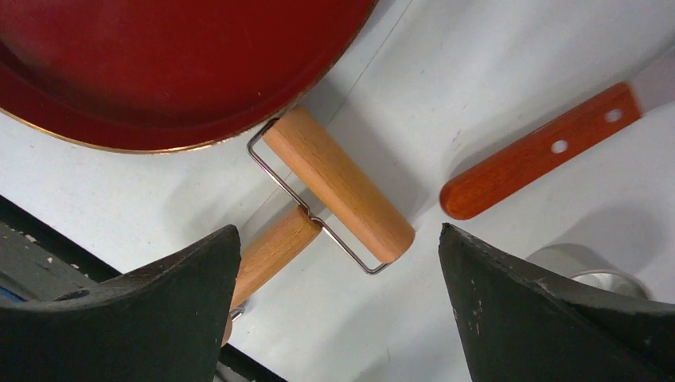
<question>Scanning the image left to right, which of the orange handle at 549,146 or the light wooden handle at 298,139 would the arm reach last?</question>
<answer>the orange handle</answer>
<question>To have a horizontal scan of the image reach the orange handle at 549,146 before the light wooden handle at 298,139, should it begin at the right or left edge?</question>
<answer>right</answer>
